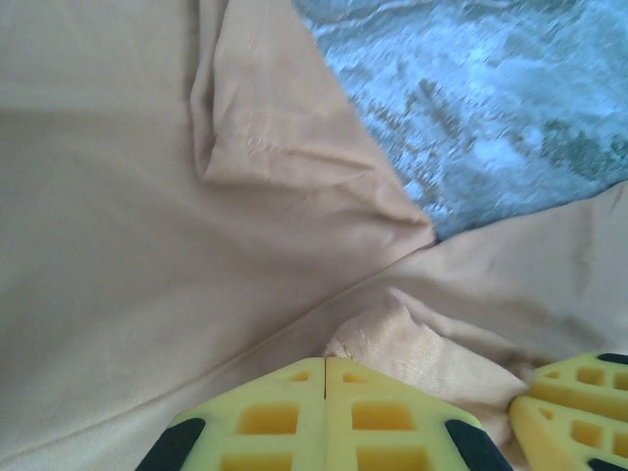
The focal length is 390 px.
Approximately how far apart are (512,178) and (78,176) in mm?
189

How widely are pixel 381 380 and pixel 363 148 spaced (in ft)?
0.32

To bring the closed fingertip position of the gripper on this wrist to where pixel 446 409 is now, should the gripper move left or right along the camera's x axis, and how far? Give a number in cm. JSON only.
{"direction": "right", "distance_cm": 2.1}

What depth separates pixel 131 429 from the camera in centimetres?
11.2

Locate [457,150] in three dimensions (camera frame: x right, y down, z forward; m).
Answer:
(0.064, -0.039, 0.177)

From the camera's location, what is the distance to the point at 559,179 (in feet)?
0.70

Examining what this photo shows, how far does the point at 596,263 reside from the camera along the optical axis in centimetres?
21.7

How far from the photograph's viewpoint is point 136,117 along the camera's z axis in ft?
0.37

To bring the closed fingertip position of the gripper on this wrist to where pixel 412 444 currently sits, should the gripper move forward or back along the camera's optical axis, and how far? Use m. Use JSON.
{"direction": "back", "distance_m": 0.035}

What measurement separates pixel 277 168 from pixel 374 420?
0.09m

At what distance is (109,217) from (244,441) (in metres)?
0.08

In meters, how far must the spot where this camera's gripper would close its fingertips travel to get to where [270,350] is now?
0.04

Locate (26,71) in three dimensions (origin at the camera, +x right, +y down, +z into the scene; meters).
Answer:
(-0.078, -0.044, 0.101)

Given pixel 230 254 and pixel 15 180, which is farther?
pixel 230 254

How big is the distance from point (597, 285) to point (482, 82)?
131 mm

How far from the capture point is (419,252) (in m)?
0.16

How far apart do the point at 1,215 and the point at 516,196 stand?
20.8 cm

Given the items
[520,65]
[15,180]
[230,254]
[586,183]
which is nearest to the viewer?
[15,180]

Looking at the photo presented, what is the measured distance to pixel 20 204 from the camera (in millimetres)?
100

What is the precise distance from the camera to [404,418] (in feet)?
0.23

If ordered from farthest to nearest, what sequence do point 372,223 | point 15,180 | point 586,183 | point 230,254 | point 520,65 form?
point 586,183 → point 520,65 → point 372,223 → point 230,254 → point 15,180

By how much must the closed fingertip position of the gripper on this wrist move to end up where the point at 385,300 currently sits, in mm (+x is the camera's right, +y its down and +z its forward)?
(22, -12, 44)

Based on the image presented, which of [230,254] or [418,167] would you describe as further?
[418,167]

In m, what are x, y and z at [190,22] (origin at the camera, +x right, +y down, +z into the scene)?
(-0.041, -0.068, 0.121)

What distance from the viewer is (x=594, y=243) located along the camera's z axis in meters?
0.22

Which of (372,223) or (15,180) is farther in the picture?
(372,223)

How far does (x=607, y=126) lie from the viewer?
0.787 feet
